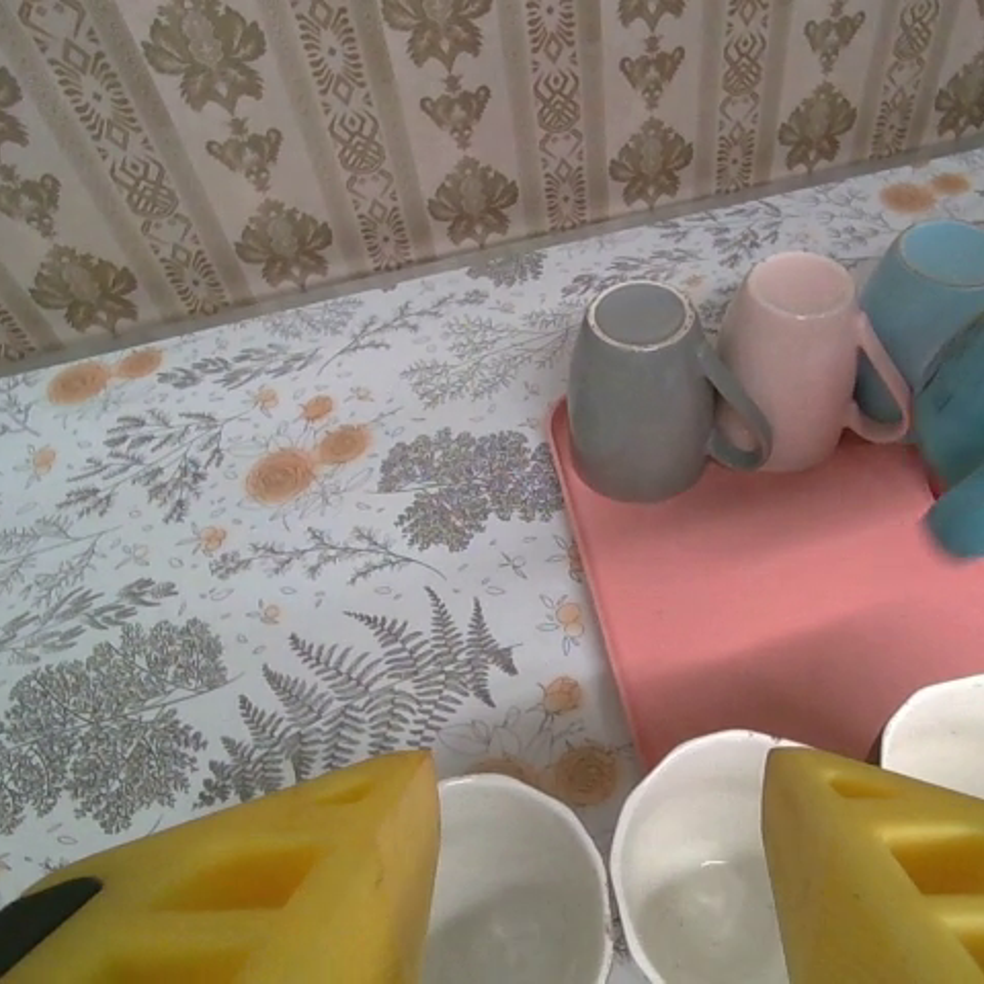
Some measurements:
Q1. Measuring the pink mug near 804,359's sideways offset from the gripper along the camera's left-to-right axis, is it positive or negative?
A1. positive

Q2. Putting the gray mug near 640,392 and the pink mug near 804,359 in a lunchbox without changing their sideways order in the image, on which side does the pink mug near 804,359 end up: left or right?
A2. right

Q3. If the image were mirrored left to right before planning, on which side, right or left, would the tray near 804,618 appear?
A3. left

